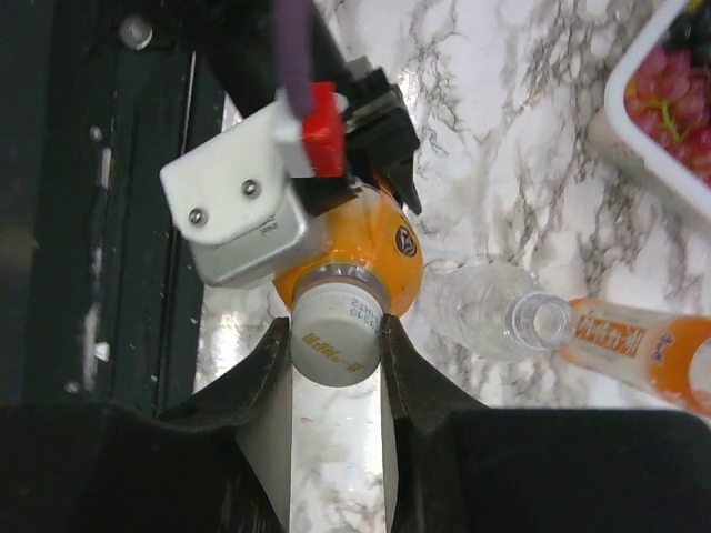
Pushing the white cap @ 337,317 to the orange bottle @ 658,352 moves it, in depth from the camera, farther
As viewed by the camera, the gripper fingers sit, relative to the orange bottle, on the left.
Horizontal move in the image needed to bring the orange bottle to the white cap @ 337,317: left.
